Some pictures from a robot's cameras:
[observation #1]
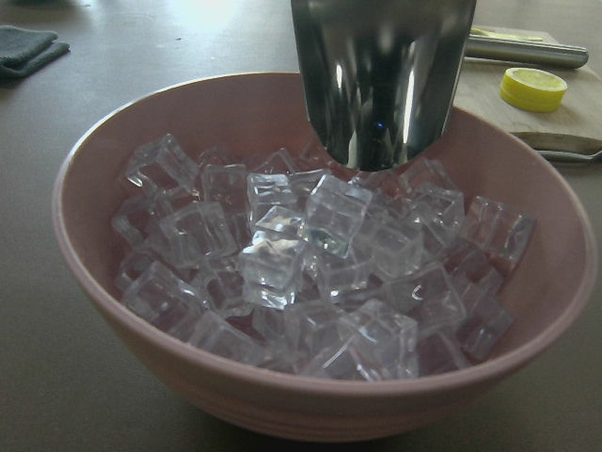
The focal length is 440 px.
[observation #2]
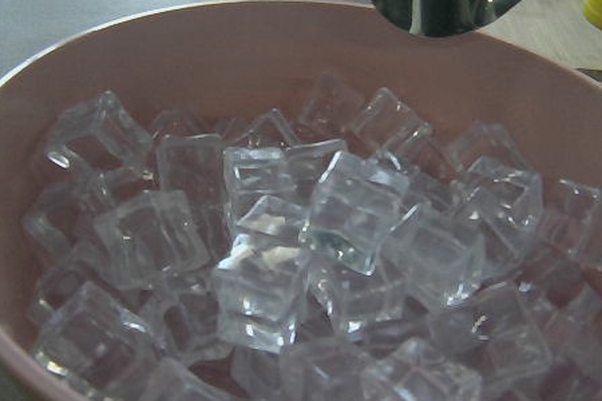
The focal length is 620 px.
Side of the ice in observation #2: left.
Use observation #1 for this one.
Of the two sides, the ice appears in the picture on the left.
